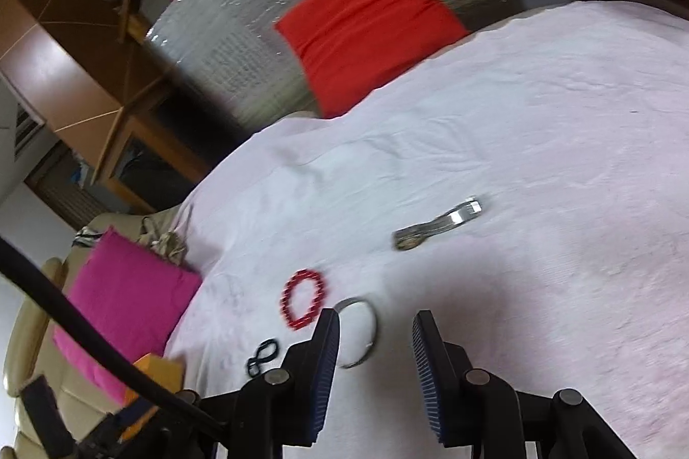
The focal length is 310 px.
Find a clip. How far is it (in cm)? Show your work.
Position in the image: (438, 224)
Opposite edges: (392, 245), (481, 205)
Apparent size = √((481 − 392)² + (245 − 205)²) = 98 px
True size ≈ 8.2 cm
Depth = focal length × true size / apparent size = 310 × 8.2 / 98 = 25.9 cm
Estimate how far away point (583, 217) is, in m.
0.179
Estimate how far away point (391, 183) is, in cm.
33.6
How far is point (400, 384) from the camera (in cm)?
19.8
